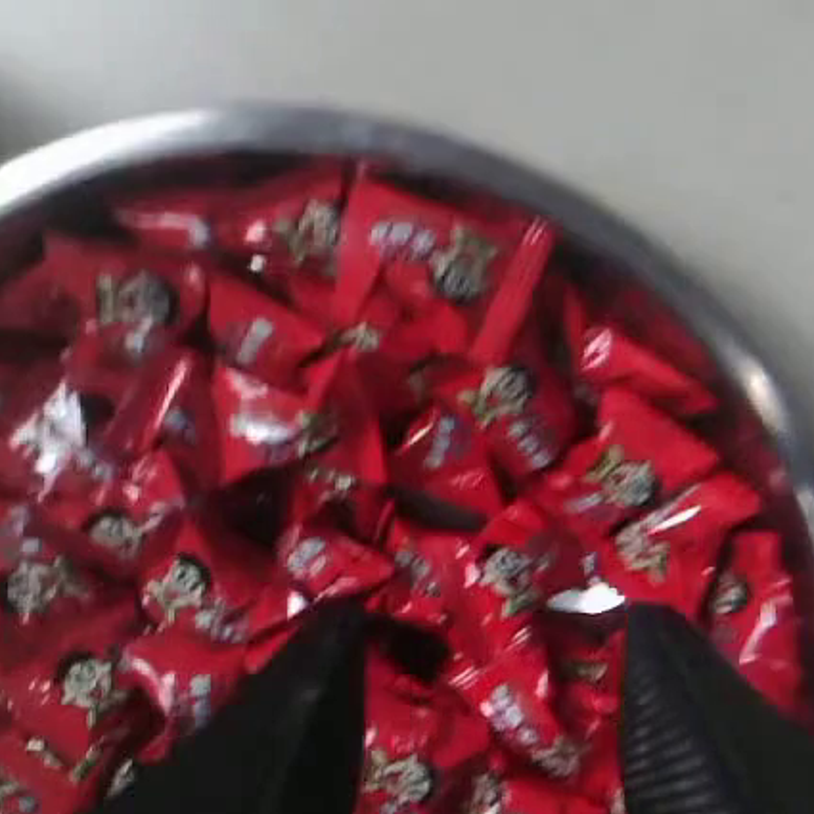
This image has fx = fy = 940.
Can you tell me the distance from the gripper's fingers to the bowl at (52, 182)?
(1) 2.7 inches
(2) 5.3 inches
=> 2
